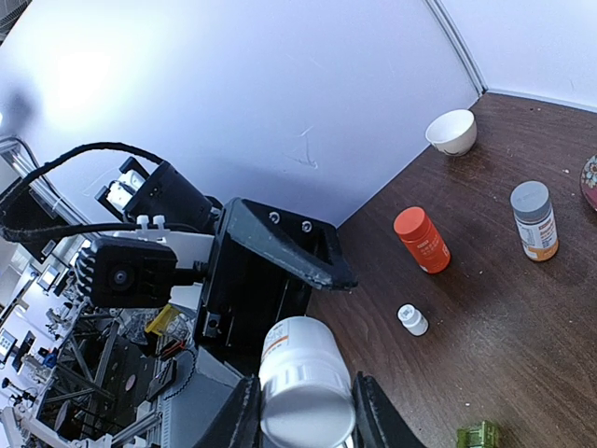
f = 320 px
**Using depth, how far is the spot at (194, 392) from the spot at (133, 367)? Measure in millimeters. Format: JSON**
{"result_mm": 2984}

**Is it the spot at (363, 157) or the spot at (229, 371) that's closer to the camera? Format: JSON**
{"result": "spot at (229, 371)"}

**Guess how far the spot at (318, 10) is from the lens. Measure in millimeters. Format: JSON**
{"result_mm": 596}

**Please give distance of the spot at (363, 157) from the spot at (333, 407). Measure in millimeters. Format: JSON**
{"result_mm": 729}

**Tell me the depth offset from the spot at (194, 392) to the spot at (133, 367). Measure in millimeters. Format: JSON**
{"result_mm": 2225}

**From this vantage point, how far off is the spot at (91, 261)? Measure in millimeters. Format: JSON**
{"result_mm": 133}

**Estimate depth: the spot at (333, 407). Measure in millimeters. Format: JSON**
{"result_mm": 78}

